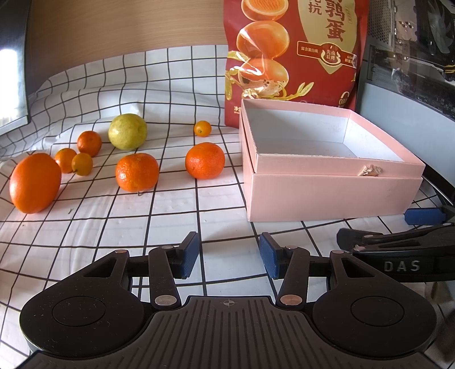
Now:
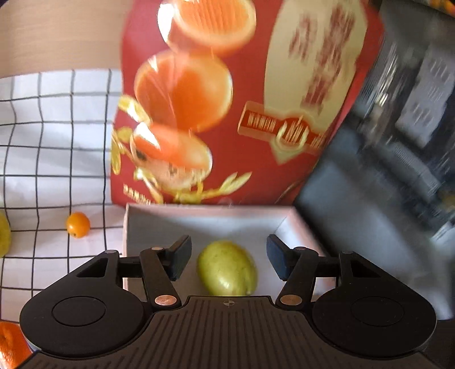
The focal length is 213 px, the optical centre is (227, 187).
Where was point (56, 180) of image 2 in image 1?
[184, 107]
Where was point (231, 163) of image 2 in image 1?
[300, 75]
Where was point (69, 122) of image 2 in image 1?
[190, 78]
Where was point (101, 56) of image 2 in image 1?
[207, 37]
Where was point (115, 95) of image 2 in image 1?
[221, 58]
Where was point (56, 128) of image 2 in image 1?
[180, 82]
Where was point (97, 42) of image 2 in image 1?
[203, 29]
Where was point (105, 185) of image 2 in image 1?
[220, 112]
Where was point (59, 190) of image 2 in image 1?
[186, 114]
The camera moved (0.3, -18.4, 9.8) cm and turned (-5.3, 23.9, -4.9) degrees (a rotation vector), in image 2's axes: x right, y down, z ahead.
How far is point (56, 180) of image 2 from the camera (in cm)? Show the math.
In image 1: (184, 107)
Lens distortion: too large to triangulate
Depth ≈ 19.6 cm
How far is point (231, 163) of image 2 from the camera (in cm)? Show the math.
In image 1: (300, 75)
Lens distortion: too large to triangulate
Depth ≈ 21.0 cm
